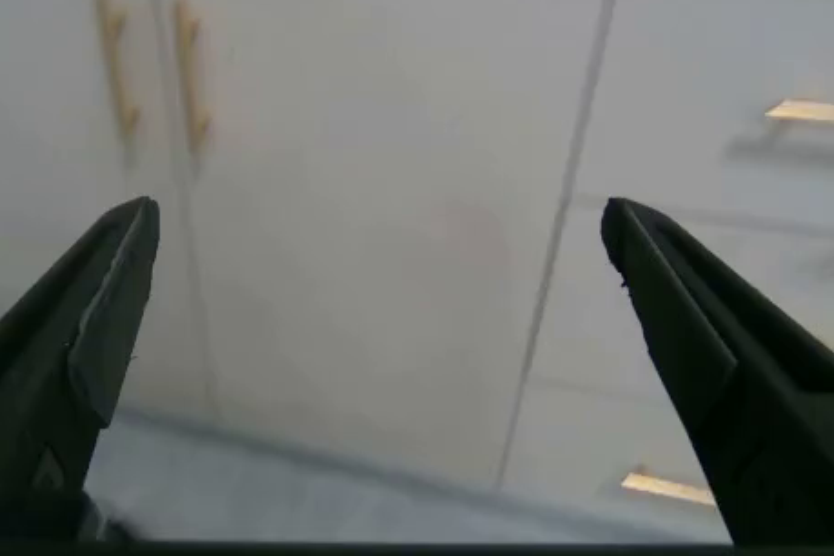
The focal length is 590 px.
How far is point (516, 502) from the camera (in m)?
0.843
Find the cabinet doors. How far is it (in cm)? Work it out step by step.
Location: (362, 175)
Edges: (194, 204), (552, 218)
Span in the image = sqrt((552 - 194)^2 + (218 - 204)^2) = 358 px
True span: about 40.9 cm
Distance = focal length * true span / span in the image = 590 * 40.9 / 358 = 67.4 cm
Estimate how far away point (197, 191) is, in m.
0.706
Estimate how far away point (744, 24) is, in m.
0.475
